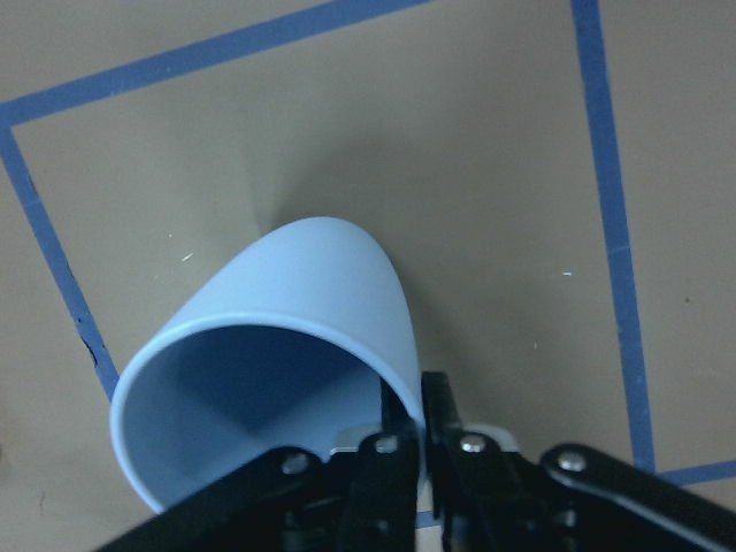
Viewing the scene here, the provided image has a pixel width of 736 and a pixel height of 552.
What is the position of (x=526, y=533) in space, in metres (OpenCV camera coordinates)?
(0.023, 0.039, 0.081)

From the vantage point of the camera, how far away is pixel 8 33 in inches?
8.33

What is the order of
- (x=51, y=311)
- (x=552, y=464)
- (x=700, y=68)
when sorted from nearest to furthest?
1. (x=552, y=464)
2. (x=700, y=68)
3. (x=51, y=311)

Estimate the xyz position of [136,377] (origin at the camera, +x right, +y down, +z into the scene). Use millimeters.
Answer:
(-59, 25, 132)

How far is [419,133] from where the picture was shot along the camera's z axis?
215mm

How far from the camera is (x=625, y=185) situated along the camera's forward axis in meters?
0.22

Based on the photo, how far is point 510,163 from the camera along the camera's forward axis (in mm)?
217

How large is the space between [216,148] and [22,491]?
0.22 m

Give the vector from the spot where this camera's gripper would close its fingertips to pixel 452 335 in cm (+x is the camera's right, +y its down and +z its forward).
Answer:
(2.2, -1.1, 8.2)

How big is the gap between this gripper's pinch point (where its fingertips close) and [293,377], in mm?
71

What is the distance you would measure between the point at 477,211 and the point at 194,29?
132 millimetres

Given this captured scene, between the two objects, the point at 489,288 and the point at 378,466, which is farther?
the point at 489,288

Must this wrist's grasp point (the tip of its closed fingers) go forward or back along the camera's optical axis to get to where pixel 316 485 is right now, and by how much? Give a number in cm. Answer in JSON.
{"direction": "back", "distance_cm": 5.4}

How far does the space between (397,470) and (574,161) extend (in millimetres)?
157

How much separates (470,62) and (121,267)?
0.17m

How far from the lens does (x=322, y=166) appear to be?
22.1 centimetres

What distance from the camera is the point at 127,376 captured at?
130 millimetres

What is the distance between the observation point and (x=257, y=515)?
100 millimetres

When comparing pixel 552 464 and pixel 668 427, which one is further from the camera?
pixel 668 427

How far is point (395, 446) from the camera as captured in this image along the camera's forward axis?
11.5 centimetres

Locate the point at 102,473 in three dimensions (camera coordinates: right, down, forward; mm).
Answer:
(-142, 103, 277)

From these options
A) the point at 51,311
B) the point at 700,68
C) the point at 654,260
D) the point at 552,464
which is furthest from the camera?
the point at 51,311

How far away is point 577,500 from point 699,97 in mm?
173

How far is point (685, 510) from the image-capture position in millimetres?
91

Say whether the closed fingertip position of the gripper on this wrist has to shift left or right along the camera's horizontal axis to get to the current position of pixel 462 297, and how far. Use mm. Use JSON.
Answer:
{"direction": "right", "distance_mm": 26}

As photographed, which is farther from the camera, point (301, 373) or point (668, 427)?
point (668, 427)

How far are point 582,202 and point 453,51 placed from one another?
0.08 metres
